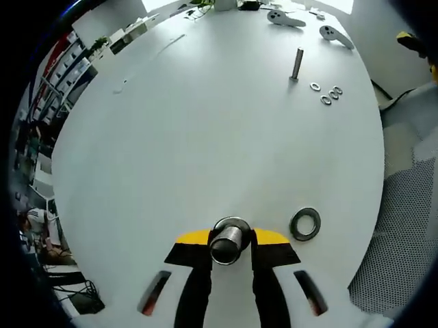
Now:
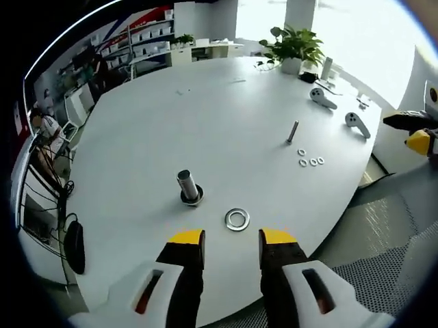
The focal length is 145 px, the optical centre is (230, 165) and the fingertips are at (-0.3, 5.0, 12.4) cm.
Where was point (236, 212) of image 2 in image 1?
[303, 215]
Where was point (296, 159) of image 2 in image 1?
[316, 98]
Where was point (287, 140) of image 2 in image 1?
[291, 77]
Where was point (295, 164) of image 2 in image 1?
[319, 104]
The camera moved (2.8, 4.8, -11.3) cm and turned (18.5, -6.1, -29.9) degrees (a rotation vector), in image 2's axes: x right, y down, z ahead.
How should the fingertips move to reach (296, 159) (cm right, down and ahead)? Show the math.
Match in image 1: (316, 98)
Lens distortion: too large to triangulate
Depth: about 27.7 cm
Right of the camera: about 13.7 cm
Down from the camera: about -1.3 cm
Offset = (right, down, depth) - fingertips = (13.7, -1.3, 27.7) - (-0.3, 5.0, 12.4) = (14.0, -6.3, 15.3) cm
Between the fingers? no
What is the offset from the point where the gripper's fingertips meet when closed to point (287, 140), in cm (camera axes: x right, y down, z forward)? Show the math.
Match in image 1: (291, 77)
Lens distortion: too large to triangulate
Depth: about 30.6 cm
Right of the camera: about 12.8 cm
Down from the camera: about -5.8 cm
Offset = (right, down, depth) - fingertips = (12.8, -5.8, 30.6) - (-0.3, 5.0, 12.4) = (13.1, -10.8, 18.2) cm
Between the fingers? no
